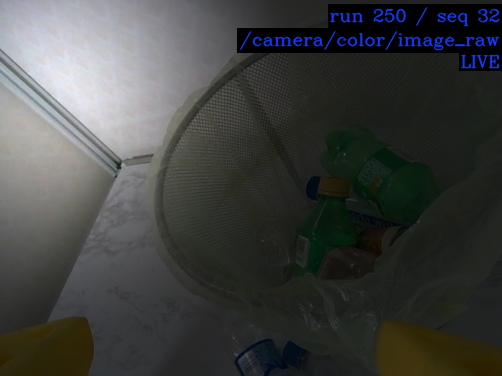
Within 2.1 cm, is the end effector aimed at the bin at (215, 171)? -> No
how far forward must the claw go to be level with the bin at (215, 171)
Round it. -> 27 cm
